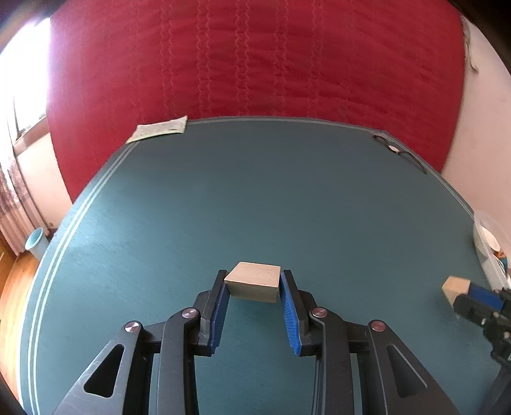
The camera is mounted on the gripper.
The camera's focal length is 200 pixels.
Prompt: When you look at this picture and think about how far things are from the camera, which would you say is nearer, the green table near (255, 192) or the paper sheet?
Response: the green table

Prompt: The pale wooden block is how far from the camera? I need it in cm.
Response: about 10.7 centimetres

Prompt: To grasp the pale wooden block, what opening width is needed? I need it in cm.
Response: about 3.1 centimetres

